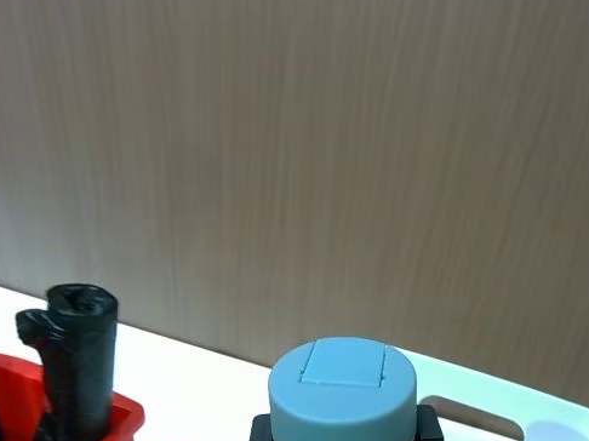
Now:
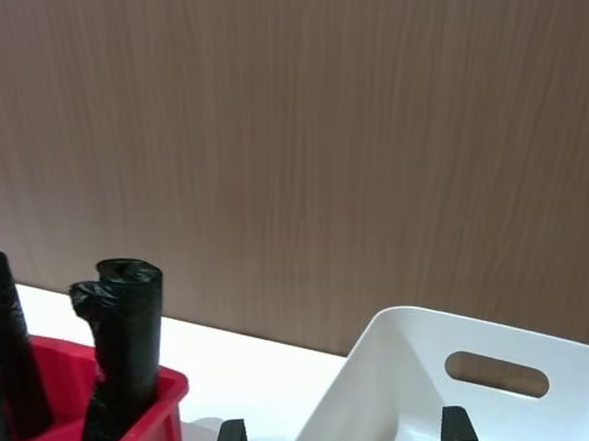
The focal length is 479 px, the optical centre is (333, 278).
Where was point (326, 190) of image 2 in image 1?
[307, 213]
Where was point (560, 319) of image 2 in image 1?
[541, 363]
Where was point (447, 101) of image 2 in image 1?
[438, 131]
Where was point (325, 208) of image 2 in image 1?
[305, 231]
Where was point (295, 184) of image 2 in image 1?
[274, 204]
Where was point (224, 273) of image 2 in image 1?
[198, 287]
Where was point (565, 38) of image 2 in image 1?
[565, 76]
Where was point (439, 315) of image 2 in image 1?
[414, 358]
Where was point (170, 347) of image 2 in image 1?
[137, 361]
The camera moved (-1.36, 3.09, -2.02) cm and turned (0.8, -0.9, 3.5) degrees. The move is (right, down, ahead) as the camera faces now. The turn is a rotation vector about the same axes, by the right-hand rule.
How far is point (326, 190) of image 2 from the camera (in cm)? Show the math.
Match in image 1: (307, 213)
Lens distortion: small
Without the rotation = (307, 213) rotated by (-0.8, 0.9, -3.5) degrees = (311, 221)
Shift in y = 221 - 190 = 31 px
Pixels from centre = 221 - 278 = -57 px
Depth = (focal length * move down - pixels from centre * move ahead) / shift = (479 * 3.09 - (-57) * (-2.02)) / 31 = (1480.11 - 115.14) / 31 = 1364.97 / 31 = 44.0 cm
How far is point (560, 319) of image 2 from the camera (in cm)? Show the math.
Match in image 1: (541, 363)
Lens distortion: small
Without the rotation = (541, 363) rotated by (-0.8, 0.9, -3.5) degrees = (556, 357)
Shift in y = 357 - 319 = 38 px
Pixels from centre = 357 - 278 = 79 px
Depth = (focal length * move down - pixels from centre * move ahead) / shift = (479 * 3.09 - 79 * (-2.02)) / 38 = (1480.11 - (-159.58)) / 38 = 1639.69 / 38 = 43.1 cm
